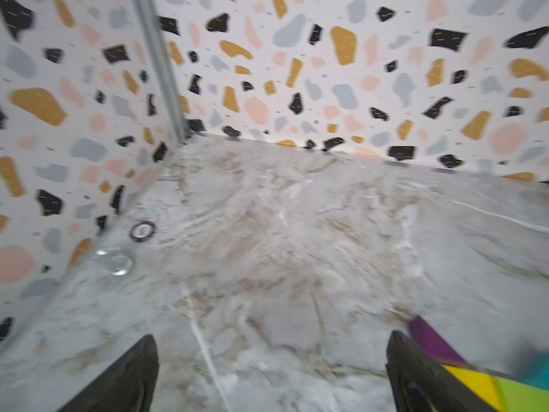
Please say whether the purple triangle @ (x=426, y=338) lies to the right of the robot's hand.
Yep.

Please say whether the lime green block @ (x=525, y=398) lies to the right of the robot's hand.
Yep.

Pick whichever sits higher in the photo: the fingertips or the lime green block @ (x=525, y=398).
The fingertips.

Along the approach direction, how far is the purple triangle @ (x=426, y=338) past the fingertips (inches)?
4

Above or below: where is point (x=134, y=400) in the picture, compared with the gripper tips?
Below.

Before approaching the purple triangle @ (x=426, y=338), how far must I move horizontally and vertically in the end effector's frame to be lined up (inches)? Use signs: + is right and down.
(7, 6)

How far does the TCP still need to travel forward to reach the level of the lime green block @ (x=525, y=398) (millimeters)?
67

